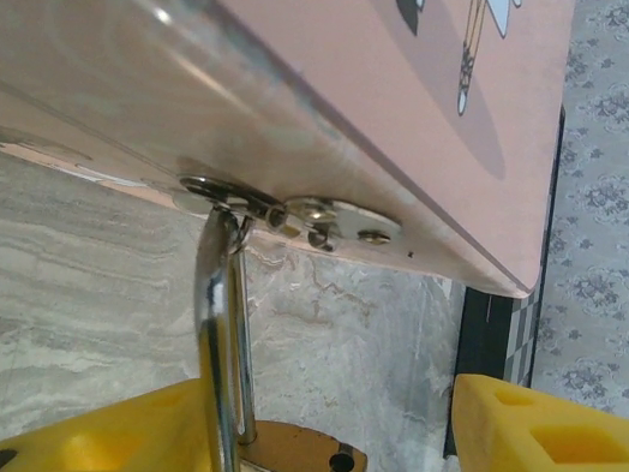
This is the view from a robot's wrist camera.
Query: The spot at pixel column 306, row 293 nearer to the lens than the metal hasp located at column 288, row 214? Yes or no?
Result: No
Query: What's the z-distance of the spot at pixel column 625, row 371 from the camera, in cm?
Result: 51 cm
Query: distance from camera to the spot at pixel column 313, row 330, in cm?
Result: 22 cm
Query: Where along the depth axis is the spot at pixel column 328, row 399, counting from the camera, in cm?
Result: 24 cm
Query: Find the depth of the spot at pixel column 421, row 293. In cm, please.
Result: 34 cm
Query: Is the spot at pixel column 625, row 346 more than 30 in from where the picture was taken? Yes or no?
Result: No
